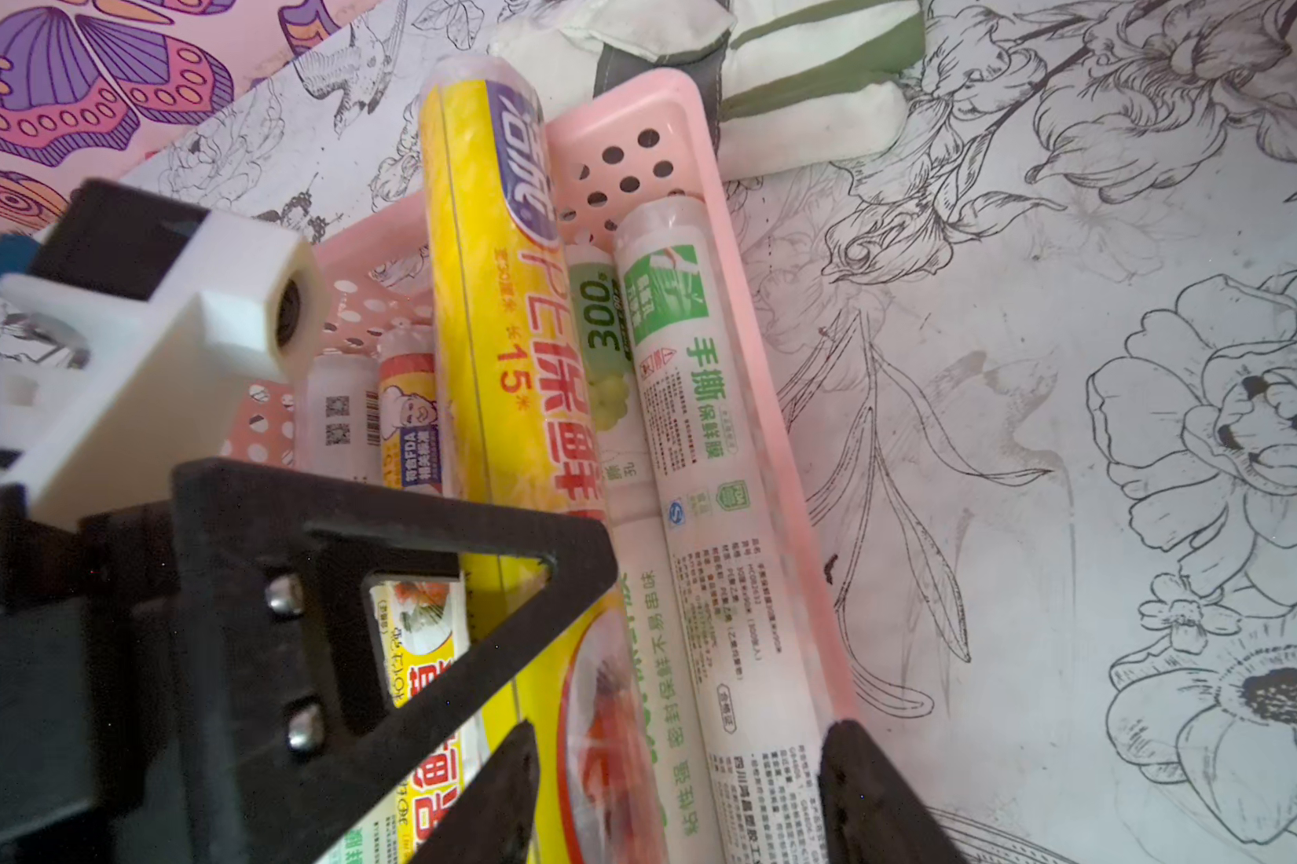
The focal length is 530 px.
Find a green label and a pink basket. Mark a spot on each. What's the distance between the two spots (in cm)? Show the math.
Green label: at (661, 280), depth ≈ 20.5 cm
Pink basket: at (630, 149), depth ≈ 20.1 cm
Offset across the image ≈ 4.6 cm
Depth offset = 20.5 − 20.1 = 0.4 cm
Distance = √(offset across the image² + depth offset²) = √(4.6² + 0.4²) = 4.6 cm
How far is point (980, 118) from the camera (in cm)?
22.9
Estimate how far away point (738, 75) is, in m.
0.262
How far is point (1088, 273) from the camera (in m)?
0.203
